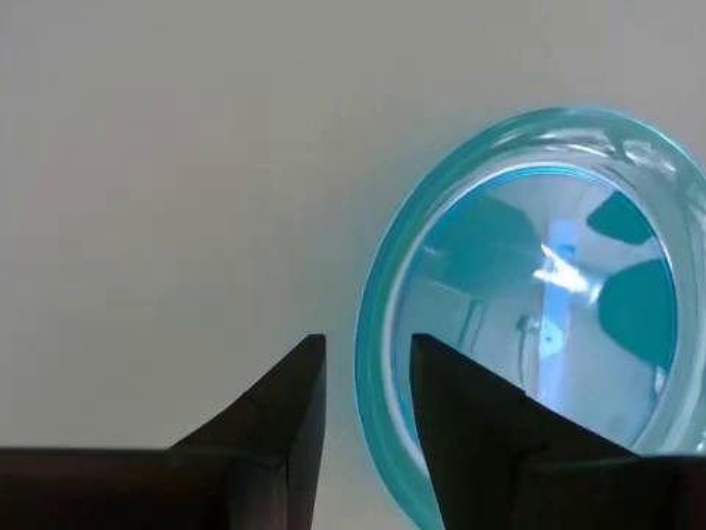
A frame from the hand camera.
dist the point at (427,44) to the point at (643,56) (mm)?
88 mm
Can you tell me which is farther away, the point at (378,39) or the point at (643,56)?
the point at (643,56)
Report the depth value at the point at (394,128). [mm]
148 mm
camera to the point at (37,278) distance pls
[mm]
117 mm
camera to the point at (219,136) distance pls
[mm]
130 mm
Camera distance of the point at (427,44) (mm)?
149 mm
